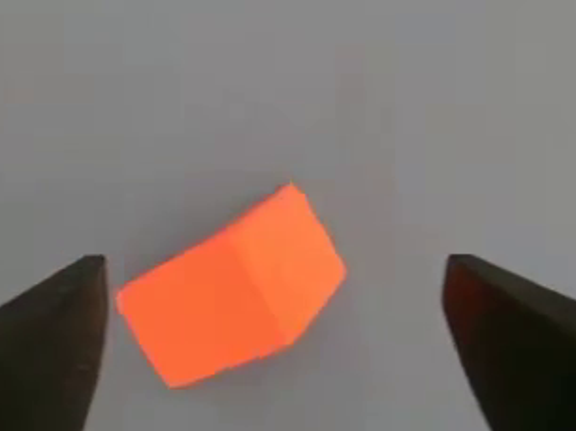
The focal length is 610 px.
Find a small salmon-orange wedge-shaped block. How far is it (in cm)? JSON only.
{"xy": [232, 290], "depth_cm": 13.9}
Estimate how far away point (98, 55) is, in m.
0.171
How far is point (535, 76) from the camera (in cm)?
19.4
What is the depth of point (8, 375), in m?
0.066
